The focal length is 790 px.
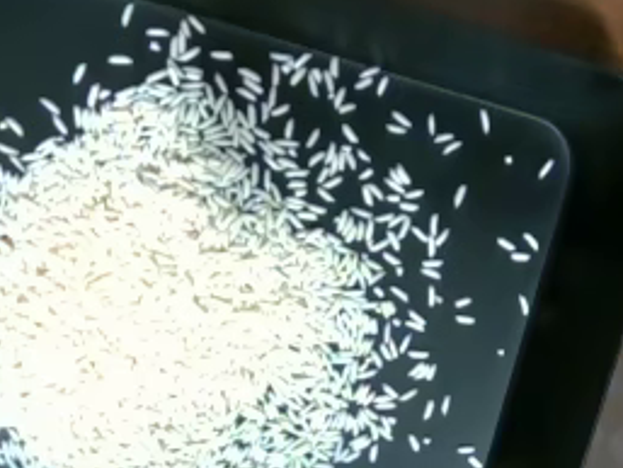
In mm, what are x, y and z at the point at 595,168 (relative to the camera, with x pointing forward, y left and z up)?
(242, -87, 20)

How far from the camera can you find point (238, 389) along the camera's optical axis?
0.240m

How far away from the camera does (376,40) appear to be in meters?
0.227

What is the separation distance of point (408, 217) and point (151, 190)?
78mm

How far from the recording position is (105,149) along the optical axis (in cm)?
23.2

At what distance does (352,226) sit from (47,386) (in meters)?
0.104

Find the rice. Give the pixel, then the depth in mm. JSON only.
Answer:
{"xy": [178, 311], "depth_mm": 236}

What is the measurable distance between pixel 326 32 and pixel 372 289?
3.05 inches

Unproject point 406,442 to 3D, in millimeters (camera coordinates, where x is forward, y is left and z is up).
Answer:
(249, -30, -67)

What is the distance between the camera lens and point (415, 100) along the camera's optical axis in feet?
0.795

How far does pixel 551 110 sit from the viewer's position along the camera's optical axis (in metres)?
0.240

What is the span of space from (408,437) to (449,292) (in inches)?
1.91

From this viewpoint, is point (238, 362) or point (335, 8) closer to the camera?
point (335, 8)

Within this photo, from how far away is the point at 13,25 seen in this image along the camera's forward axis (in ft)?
0.746

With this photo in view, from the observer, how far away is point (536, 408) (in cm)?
24.4

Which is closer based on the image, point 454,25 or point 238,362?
point 454,25

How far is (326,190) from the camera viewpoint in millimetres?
240

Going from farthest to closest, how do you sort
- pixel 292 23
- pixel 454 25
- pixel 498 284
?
pixel 498 284
pixel 292 23
pixel 454 25
